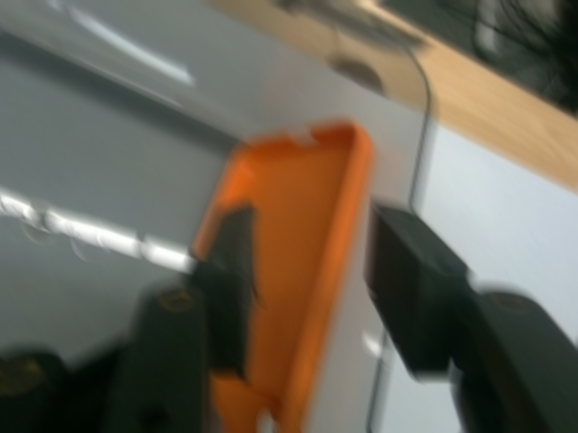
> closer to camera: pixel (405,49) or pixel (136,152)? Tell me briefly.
Pixel (405,49), it seems.
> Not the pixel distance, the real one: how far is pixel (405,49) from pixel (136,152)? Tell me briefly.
About 13 centimetres, straight-line.
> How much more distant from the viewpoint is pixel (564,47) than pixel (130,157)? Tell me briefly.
About 128 centimetres.
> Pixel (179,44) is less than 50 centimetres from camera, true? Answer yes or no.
yes
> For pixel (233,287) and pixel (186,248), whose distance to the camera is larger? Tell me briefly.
Probably pixel (186,248).
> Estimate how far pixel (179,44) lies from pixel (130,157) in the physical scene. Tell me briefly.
Approximately 7 centimetres.
